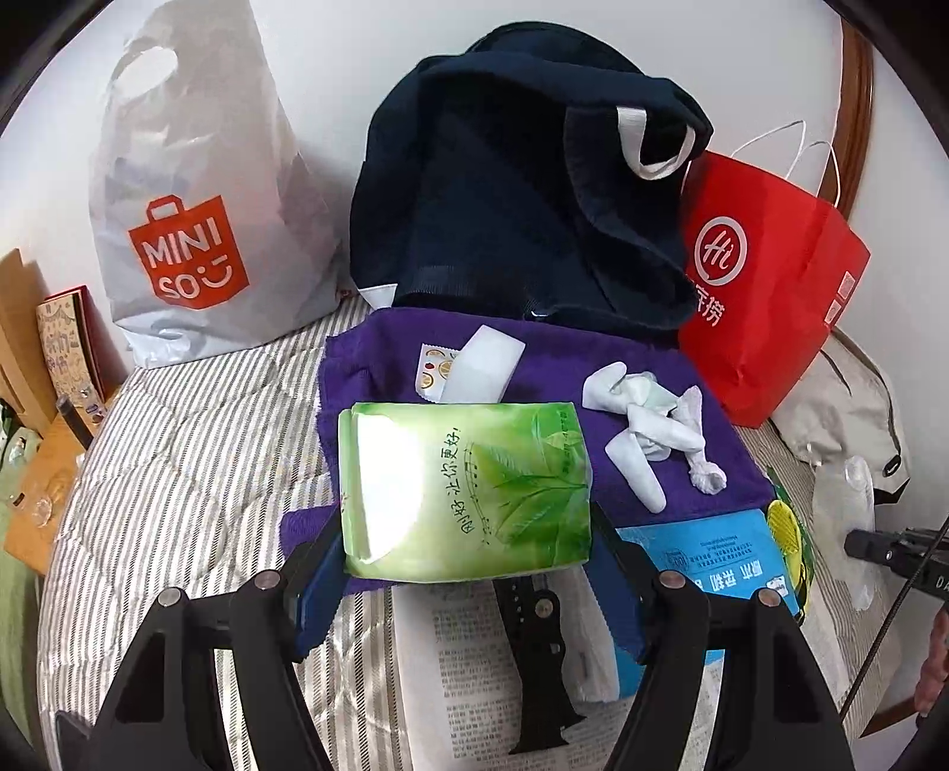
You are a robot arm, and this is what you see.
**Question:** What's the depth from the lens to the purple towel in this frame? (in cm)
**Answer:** ~25.3 centimeters

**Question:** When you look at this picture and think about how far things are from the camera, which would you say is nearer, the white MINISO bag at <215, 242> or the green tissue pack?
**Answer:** the green tissue pack

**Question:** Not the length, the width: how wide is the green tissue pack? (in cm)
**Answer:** ~5.1 centimeters

